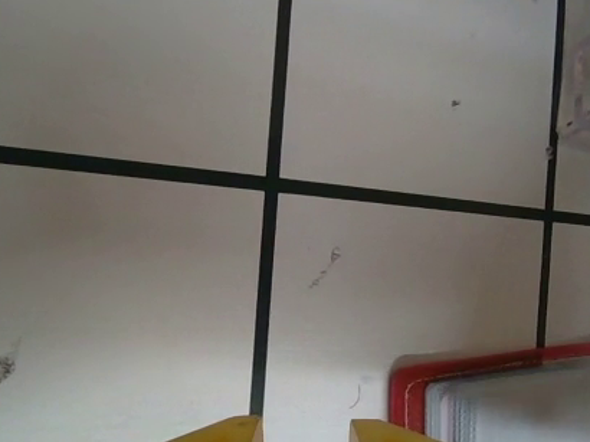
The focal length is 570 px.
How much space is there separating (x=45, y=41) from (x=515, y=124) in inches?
5.55

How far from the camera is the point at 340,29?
0.162 meters

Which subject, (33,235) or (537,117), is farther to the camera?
(537,117)

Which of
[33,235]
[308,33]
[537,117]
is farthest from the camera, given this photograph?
[537,117]

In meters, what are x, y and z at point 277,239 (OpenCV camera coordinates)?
(-0.005, 0.005, 0.154)

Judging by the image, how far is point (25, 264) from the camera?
13.0 cm

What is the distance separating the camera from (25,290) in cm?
13.0

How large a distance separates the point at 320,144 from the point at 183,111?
39 millimetres

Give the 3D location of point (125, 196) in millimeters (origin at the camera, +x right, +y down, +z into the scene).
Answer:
(-41, -6, 139)

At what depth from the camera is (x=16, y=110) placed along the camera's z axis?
13.0 centimetres

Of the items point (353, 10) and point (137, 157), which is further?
point (353, 10)

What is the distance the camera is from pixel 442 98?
17.5 cm

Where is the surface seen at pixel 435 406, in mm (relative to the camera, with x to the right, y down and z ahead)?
(42, 55, 167)

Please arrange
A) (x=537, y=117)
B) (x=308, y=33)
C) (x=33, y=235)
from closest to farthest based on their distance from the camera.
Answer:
(x=33, y=235)
(x=308, y=33)
(x=537, y=117)

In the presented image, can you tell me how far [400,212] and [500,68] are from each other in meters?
0.060

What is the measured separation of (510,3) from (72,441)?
0.182 m

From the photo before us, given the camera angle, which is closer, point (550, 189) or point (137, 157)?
point (137, 157)

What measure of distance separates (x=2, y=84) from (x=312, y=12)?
8.2 centimetres

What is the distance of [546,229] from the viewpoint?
0.191 m

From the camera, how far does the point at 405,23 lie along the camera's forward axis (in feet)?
0.559

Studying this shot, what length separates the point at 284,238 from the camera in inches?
6.09

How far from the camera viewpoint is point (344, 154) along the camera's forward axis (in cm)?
16.2

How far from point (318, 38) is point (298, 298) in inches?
2.85
